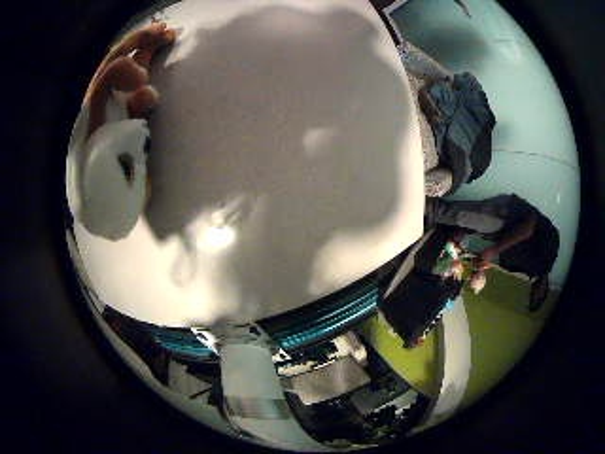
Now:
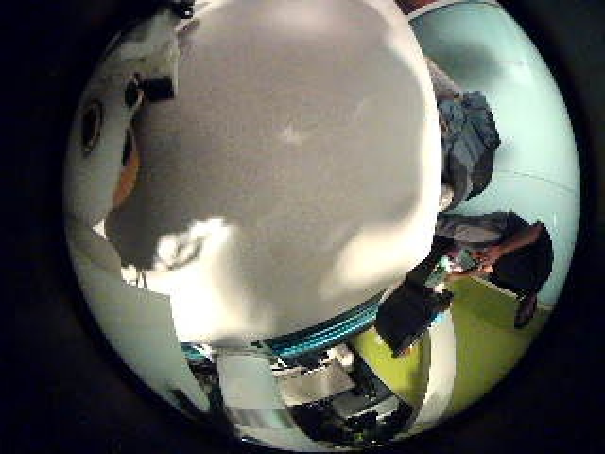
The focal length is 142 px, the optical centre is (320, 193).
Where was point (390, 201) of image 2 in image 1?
[361, 179]
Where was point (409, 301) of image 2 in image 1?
[417, 290]
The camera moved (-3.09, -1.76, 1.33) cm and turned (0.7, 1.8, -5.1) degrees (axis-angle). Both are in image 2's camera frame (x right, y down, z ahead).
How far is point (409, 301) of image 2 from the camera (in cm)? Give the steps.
Same point in image 1: (417, 290)
Lens distortion: too large to triangulate
Estimated depth ≈ 60.3 cm
